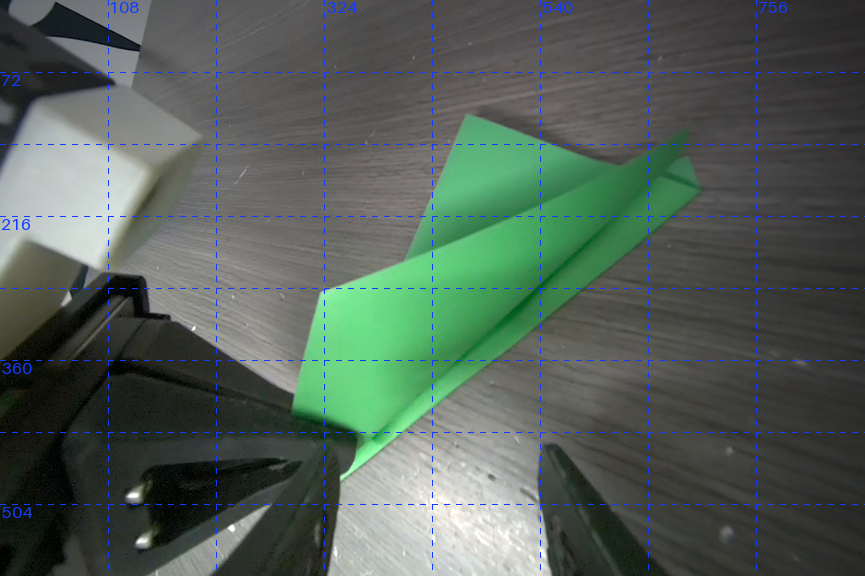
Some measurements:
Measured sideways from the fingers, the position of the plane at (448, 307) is 0.004 m to the right.
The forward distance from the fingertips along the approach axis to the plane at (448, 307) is 0.028 m.
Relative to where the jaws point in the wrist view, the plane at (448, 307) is 0.025 m up.
